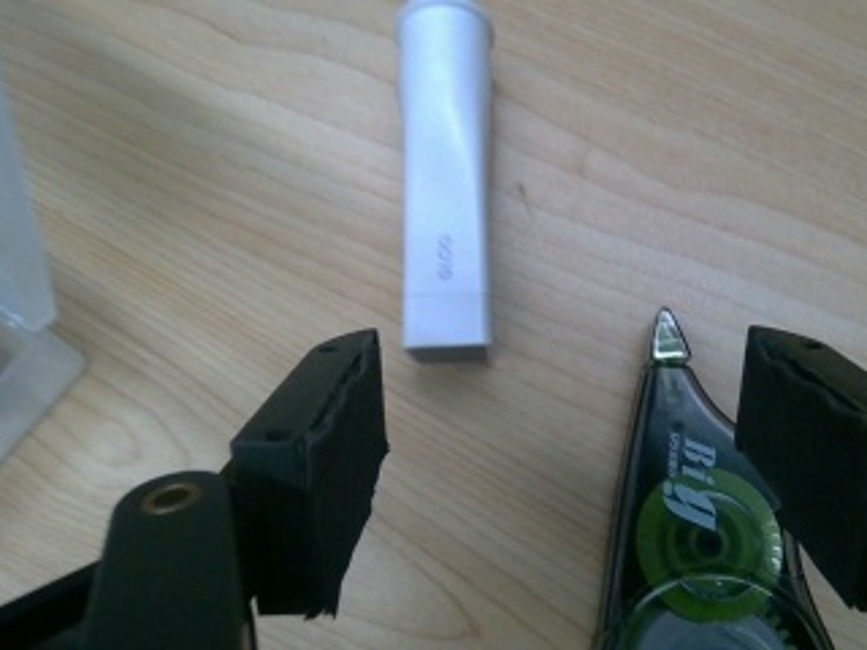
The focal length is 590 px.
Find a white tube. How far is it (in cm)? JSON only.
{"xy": [434, 39], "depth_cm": 14.3}
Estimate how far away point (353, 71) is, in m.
0.17
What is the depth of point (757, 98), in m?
0.17
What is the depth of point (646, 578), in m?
0.12
